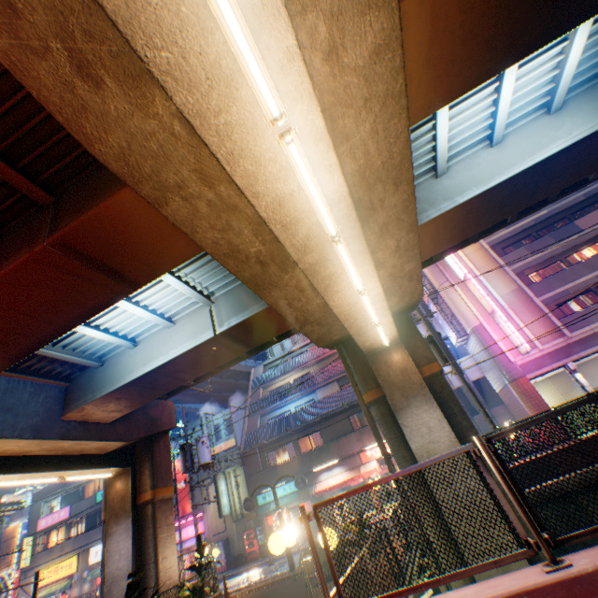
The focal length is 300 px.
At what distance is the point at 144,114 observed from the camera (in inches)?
152

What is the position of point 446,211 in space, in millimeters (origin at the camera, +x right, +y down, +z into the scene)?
(4349, -2582, 8836)

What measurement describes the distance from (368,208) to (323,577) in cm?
623

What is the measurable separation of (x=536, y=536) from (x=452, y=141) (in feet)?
30.6

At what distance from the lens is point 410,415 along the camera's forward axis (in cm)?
1085

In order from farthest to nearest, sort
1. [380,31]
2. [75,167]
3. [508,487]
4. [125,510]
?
1. [125,510]
2. [75,167]
3. [380,31]
4. [508,487]

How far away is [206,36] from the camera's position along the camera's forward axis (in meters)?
2.97

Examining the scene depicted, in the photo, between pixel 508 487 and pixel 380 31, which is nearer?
pixel 508 487

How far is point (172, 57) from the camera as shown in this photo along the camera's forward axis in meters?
3.02

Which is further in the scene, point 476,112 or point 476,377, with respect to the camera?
point 476,377

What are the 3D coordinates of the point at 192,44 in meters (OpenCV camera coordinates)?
(-1.06, -2.54, 2.99)

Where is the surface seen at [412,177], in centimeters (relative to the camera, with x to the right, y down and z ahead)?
(236, -251, 620)

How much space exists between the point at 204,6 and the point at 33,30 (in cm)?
198

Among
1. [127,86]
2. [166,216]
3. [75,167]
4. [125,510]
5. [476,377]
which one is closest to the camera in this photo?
[127,86]

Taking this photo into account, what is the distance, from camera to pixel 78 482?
3231cm

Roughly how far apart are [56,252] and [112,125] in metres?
3.43

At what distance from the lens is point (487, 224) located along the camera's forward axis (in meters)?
10.1

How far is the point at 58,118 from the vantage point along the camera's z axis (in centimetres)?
370

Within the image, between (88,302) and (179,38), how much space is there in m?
6.38

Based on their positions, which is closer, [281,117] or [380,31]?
[281,117]

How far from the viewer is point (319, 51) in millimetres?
3914

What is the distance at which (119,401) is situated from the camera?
11.9 meters

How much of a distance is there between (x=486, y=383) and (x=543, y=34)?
2774cm
